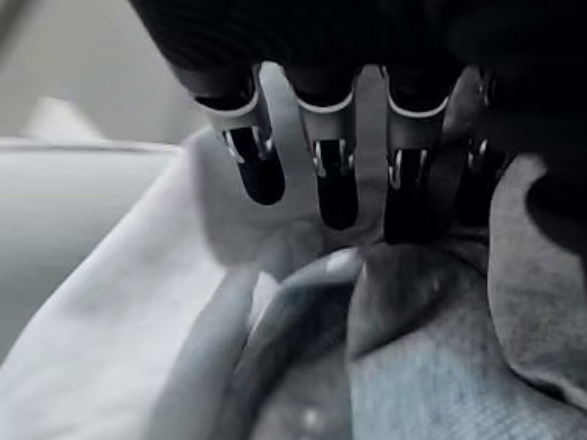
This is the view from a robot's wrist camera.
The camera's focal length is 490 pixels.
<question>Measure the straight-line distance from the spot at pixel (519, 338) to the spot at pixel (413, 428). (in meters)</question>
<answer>Somewhere around 0.028 m.</answer>
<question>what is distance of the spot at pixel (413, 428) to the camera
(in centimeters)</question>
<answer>The spot at pixel (413, 428) sits about 9.3 cm away.</answer>
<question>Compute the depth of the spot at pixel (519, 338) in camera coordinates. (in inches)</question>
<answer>Close to 3.4 in.</answer>
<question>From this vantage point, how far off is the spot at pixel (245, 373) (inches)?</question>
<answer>Maybe 5.4 in.</answer>
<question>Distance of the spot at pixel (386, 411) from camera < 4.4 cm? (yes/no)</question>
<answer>no</answer>
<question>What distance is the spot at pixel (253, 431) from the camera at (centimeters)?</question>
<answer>Estimated at 13.3 cm.</answer>
